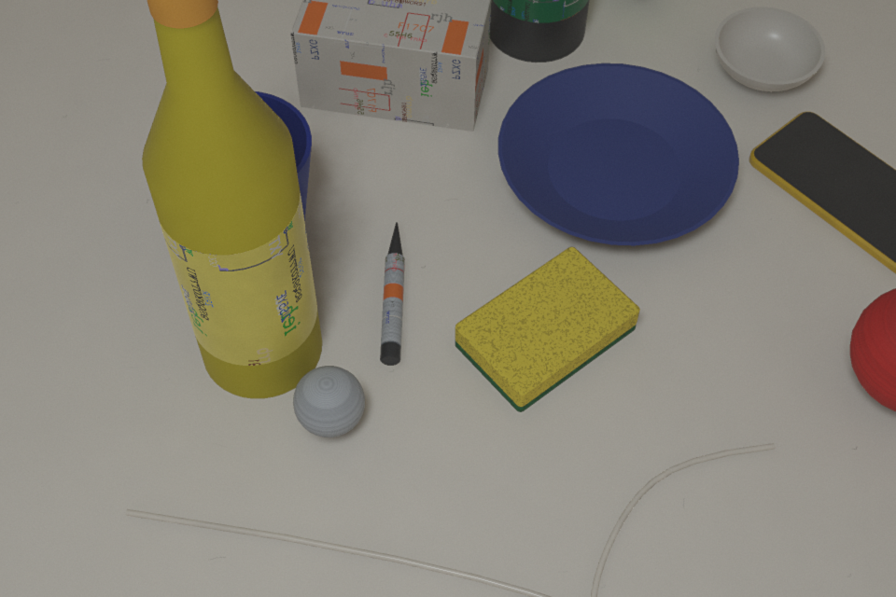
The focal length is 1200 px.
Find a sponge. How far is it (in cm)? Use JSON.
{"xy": [546, 327], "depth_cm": 74.0}
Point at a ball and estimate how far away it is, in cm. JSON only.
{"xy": [329, 401], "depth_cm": 69.1}
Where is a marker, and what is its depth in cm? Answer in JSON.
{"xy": [393, 302], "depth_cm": 76.3}
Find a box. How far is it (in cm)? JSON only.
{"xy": [394, 59], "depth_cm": 81.6}
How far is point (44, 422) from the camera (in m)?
0.728
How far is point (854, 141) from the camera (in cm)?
84.9
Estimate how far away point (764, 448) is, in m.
0.717
